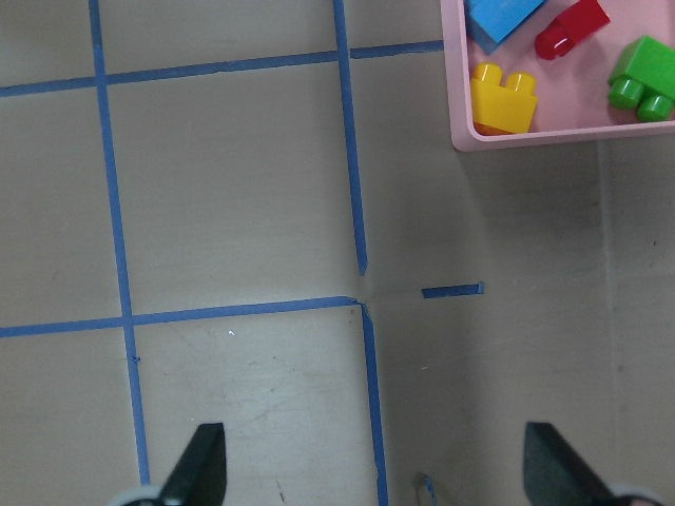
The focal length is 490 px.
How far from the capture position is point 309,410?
49.1cm

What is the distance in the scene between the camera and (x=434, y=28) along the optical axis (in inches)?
18.59

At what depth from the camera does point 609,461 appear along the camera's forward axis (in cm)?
48.6

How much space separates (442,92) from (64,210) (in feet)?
1.283

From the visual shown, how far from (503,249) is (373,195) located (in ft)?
0.451

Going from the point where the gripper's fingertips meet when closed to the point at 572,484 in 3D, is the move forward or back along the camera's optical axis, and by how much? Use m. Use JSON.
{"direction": "back", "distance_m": 0.043}

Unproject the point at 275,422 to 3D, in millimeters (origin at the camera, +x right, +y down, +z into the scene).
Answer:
(-65, 168, 492)

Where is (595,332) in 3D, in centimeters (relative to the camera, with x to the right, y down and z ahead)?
(25.1, 7.6, 48.0)

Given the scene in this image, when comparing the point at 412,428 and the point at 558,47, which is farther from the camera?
the point at 412,428

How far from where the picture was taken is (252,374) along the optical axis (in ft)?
1.610

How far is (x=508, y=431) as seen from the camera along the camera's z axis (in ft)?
1.596

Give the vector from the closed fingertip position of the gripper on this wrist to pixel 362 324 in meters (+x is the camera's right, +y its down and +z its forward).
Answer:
(0.009, 0.011, 0.325)

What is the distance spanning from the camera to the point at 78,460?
1.637 ft

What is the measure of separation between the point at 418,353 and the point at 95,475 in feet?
1.156

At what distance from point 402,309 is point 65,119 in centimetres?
38.3

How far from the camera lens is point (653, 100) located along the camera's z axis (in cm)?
44.2

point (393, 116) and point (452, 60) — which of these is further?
point (393, 116)

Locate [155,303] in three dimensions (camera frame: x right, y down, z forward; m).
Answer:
(-0.185, 0.048, 0.490)

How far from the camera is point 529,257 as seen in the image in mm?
479

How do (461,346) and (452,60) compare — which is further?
(461,346)

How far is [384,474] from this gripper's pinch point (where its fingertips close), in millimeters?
371

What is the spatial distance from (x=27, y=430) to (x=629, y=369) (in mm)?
609

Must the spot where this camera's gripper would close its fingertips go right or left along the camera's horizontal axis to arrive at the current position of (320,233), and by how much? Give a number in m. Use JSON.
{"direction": "left", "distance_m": 0.032}

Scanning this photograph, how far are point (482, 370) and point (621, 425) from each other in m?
0.149

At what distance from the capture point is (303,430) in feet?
1.614
